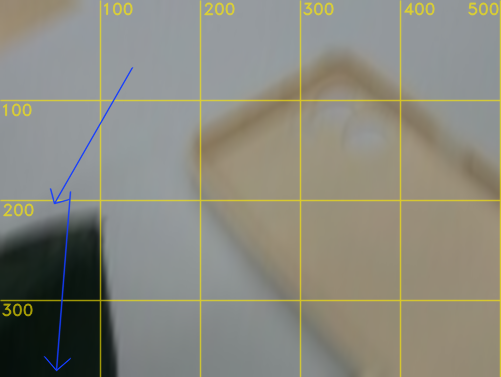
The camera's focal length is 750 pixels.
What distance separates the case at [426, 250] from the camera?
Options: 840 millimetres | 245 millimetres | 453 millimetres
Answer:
245 millimetres
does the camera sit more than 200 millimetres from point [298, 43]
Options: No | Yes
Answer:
Yes
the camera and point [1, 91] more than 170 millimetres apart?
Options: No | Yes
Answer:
Yes
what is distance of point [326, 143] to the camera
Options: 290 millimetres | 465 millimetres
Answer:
290 millimetres
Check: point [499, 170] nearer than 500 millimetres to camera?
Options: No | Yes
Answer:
Yes
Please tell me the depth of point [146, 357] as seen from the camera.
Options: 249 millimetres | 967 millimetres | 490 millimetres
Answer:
249 millimetres
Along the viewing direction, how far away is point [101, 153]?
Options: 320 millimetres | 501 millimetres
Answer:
320 millimetres
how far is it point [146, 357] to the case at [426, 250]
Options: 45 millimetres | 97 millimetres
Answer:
97 millimetres
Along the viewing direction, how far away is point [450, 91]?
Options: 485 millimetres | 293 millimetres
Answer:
293 millimetres
